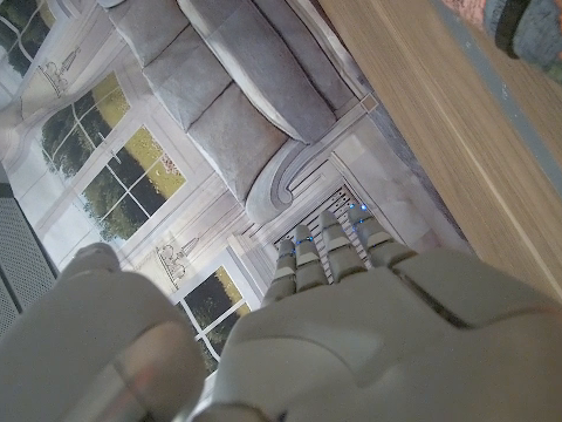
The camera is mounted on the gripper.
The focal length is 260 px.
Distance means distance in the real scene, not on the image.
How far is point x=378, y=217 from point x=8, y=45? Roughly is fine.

103 centimeters

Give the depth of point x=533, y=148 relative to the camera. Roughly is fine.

24 centimeters

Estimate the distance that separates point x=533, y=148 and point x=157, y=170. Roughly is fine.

62 centimeters

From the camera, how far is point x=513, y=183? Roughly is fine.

29 centimeters

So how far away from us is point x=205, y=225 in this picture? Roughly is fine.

59 centimeters

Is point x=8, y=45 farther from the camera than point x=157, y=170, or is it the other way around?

Point x=8, y=45

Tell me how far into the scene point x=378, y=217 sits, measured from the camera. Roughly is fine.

54 centimeters

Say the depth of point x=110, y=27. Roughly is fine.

65 centimeters

